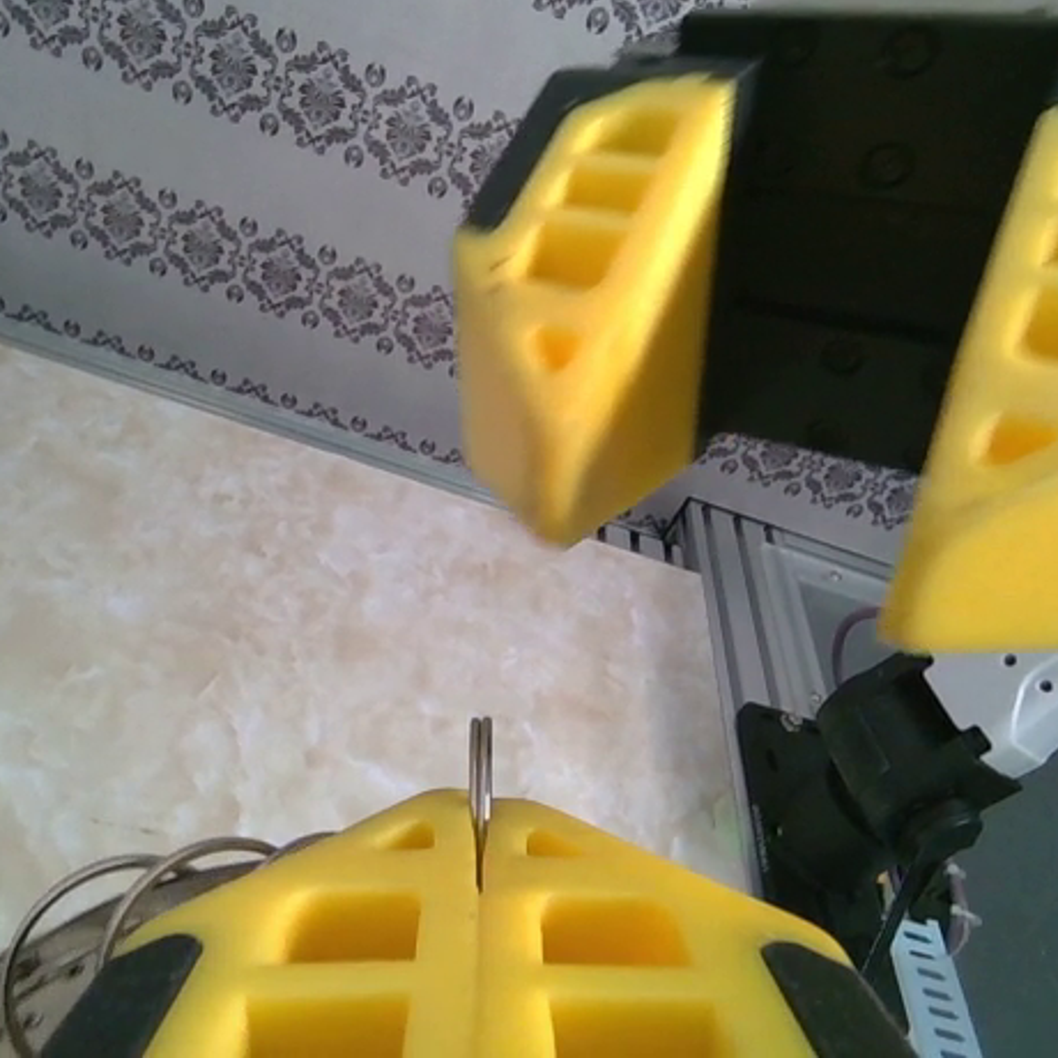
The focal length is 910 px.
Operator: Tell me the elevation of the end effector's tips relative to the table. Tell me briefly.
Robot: The fingertips are 0.334 meters off the table.
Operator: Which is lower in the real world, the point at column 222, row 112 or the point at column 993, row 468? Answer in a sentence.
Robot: The one that's lower is the point at column 222, row 112.
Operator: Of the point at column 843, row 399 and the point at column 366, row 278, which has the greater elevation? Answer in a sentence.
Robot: The one that's higher is the point at column 843, row 399.
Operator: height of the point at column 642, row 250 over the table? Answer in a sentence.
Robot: Relative to the table, the height of the point at column 642, row 250 is 0.380 meters.
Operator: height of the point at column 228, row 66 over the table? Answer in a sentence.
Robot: Measured up from the table, the point at column 228, row 66 is at 0.204 meters.
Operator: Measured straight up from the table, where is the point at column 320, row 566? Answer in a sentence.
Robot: The point at column 320, row 566 is 0.000 meters above the table.
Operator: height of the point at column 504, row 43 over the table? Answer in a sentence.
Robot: The point at column 504, row 43 is 0.278 meters above the table.
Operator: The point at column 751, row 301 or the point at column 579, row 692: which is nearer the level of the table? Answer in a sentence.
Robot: Of the point at column 751, row 301 and the point at column 579, row 692, the point at column 579, row 692 is lower.
